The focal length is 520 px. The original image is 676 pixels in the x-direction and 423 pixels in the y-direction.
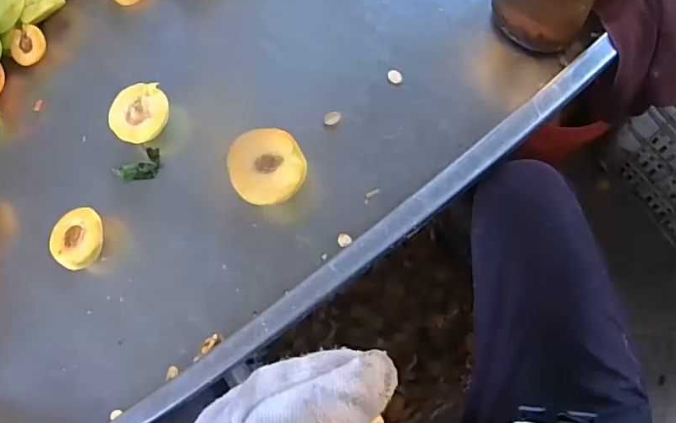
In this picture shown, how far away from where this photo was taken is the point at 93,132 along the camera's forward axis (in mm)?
544

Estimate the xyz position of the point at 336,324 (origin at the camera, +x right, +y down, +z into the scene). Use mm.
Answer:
(-1, 167, 757)

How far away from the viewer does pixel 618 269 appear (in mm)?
825

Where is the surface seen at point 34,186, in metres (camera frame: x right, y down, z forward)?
(-0.361, -0.038, 0.548)

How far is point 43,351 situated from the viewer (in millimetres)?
494

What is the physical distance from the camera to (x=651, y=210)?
0.815 metres

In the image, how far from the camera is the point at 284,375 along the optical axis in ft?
0.622

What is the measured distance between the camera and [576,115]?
2.398ft

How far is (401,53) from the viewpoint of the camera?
0.510m

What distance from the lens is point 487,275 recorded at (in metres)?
0.427

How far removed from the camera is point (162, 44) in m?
0.561

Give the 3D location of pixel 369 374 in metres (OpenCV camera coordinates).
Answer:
(0.013, 0.058, 0.182)
